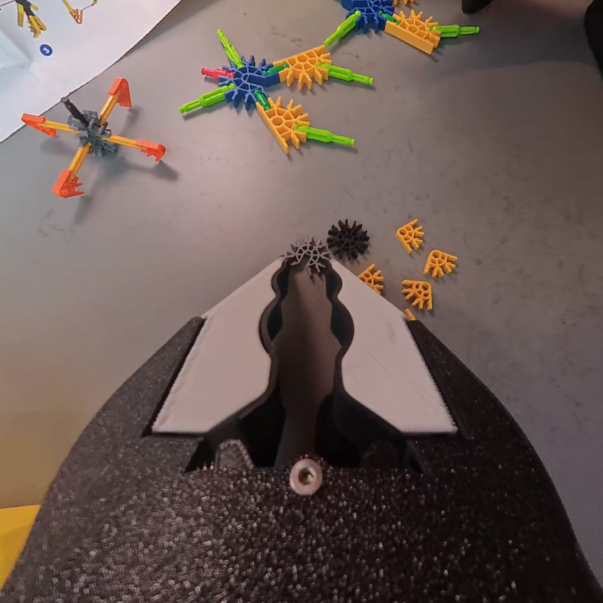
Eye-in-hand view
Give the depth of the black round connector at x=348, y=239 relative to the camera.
It's roughly 0.158m from the lens.
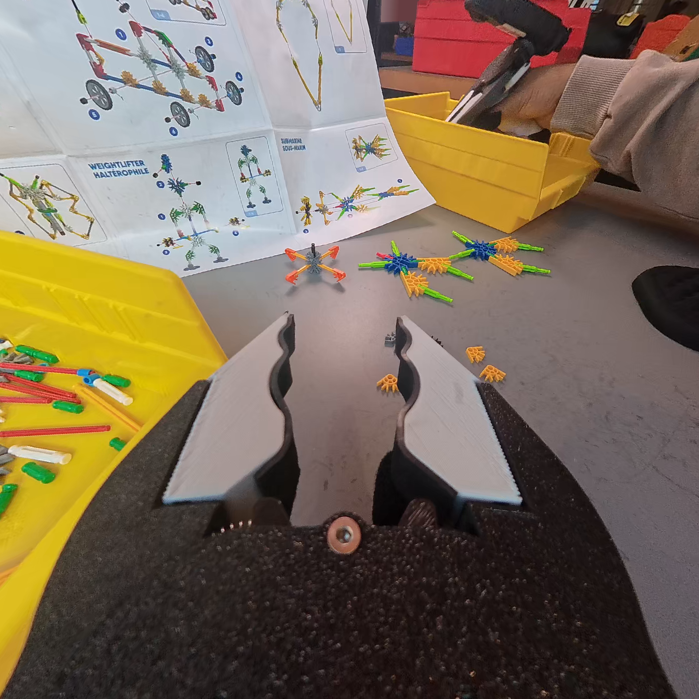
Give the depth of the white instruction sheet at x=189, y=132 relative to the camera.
It's roughly 0.280m from the lens.
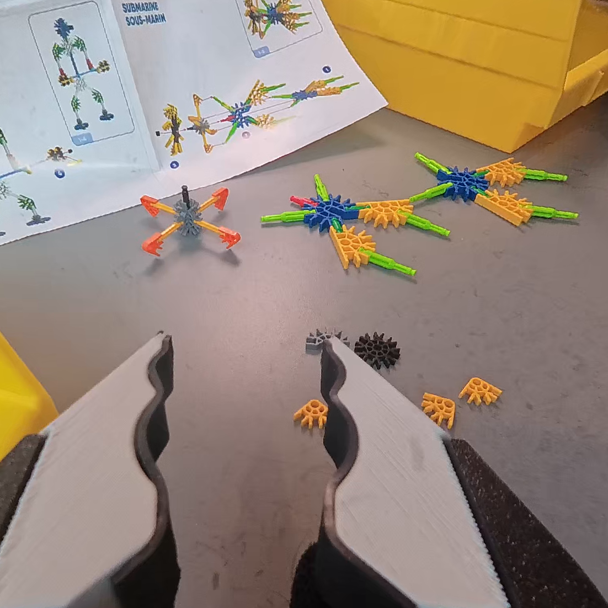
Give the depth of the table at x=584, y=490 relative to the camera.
It's roughly 0.188m from the lens.
